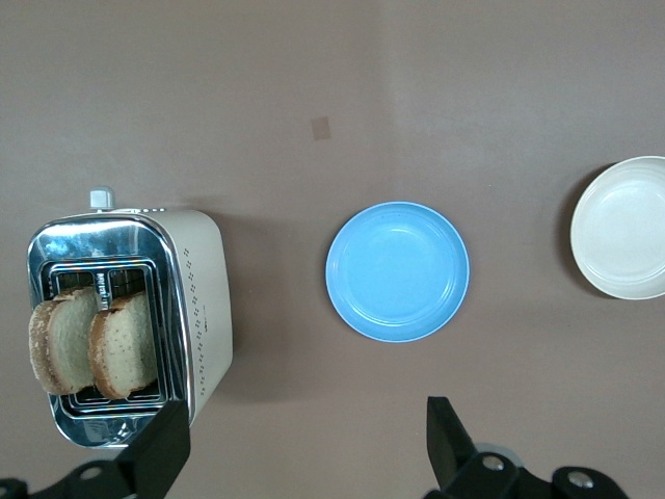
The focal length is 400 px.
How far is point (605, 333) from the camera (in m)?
0.594
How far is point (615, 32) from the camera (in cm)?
53.9
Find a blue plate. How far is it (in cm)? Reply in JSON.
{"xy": [397, 270], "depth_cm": 57.5}
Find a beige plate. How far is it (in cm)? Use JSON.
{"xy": [623, 228], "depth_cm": 55.7}
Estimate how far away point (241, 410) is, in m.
0.611
